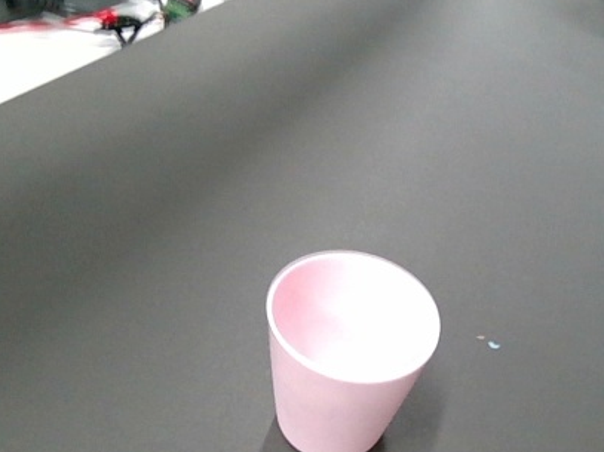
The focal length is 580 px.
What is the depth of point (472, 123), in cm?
59.4
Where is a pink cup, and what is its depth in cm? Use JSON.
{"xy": [352, 320], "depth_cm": 29.1}
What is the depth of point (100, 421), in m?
0.278
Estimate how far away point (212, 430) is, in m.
0.286
